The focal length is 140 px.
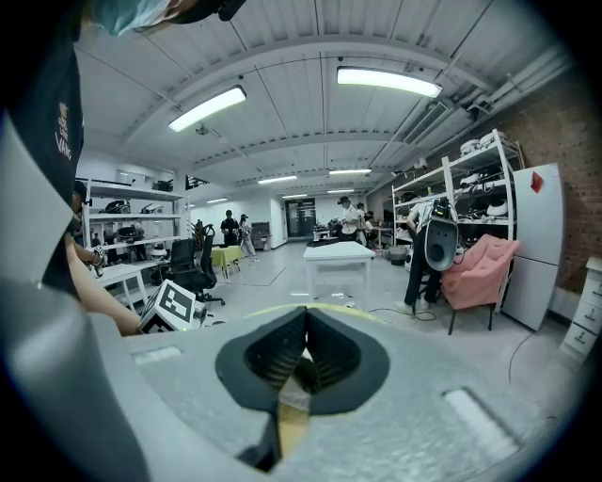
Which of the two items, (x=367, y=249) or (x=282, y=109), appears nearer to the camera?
(x=367, y=249)

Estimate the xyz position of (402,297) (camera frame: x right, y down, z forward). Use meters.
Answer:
(1.439, 0.861, 1.776)

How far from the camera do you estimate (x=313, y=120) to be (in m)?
2.25

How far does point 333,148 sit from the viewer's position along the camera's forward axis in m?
3.29

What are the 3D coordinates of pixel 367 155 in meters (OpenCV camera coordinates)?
(1.838, -2.409, 3.628)

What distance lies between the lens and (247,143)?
2.79 metres

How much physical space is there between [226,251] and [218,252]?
7.12 inches

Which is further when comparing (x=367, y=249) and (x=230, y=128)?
(x=230, y=128)

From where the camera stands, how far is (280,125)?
2.33m

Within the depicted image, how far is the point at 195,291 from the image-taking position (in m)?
1.60

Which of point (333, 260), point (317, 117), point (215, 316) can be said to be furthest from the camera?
point (317, 117)

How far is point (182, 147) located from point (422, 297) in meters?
5.29

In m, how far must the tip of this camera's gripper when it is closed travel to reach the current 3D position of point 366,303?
1.35

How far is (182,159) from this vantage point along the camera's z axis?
275.9 centimetres

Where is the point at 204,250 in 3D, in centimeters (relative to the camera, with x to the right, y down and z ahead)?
(-133.8, 16.7, 169.2)

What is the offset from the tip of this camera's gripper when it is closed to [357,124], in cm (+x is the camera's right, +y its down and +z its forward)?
(108.1, -233.0, 221.0)

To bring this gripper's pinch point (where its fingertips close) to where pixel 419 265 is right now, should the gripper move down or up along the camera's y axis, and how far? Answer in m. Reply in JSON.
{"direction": "down", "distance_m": 0.245}

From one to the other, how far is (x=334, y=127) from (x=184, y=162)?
3.80 m

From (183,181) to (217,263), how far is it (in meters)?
2.37

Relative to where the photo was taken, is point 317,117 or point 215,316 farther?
point 317,117

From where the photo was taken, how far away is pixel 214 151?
2829mm

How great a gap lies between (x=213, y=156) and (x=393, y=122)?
4237 mm

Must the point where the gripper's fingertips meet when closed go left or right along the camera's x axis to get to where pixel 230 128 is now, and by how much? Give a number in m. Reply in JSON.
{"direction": "left", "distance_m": 1.400}

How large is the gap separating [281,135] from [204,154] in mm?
2043

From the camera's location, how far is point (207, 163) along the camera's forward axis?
3.10 m

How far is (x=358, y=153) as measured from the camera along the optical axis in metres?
3.55

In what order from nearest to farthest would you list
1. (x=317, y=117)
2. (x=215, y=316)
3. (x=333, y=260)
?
(x=333, y=260) < (x=215, y=316) < (x=317, y=117)
